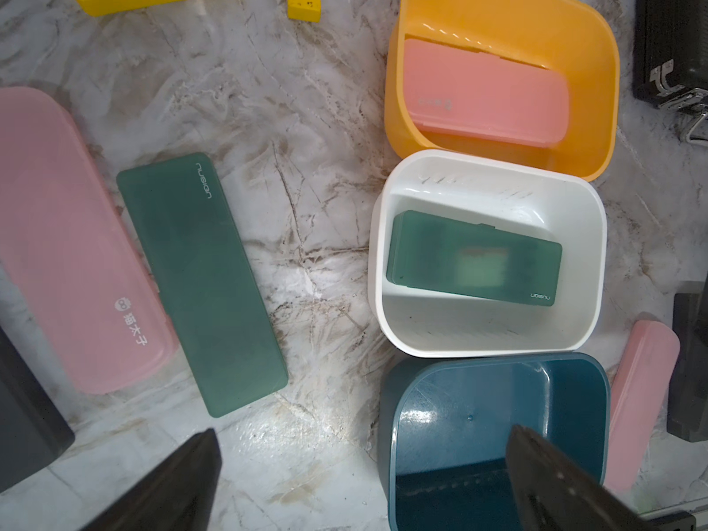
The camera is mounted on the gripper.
How much farther the point at x=454, y=139 is than the point at x=243, y=196 from the camera: 0.044 m.
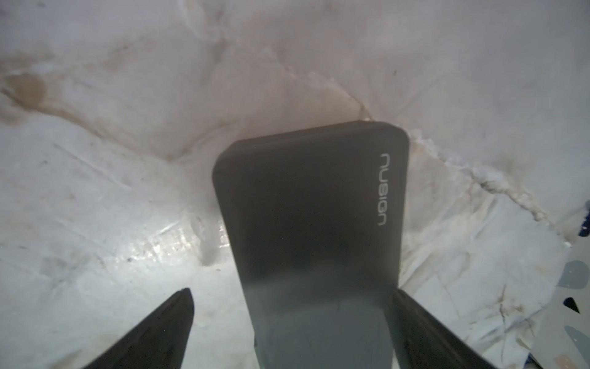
How much farther the point at x=452, y=329 is than the point at x=265, y=99 from the camera: 0.069 m.
